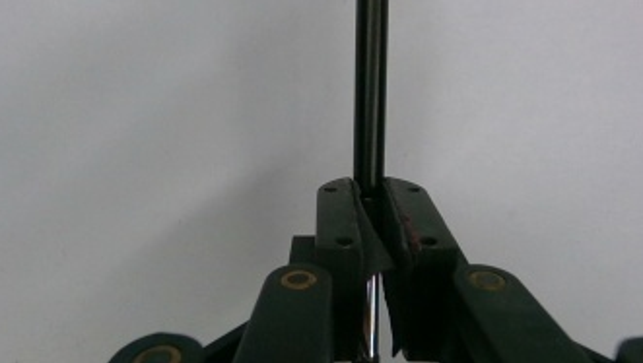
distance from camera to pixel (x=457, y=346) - 7.2 centimeters
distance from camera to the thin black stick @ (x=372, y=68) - 9.6 centimeters
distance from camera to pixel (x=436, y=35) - 14.3 centimeters
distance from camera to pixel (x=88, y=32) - 13.6 centimeters
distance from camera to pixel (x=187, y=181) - 13.9 centimeters
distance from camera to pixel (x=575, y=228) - 14.6 centimeters
